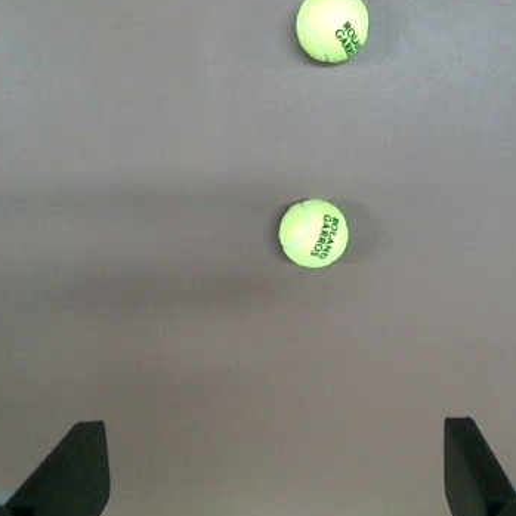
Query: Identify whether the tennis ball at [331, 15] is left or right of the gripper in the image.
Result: Going by the photo, right.
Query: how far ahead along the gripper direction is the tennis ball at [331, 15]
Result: Approx. 14.9 inches.
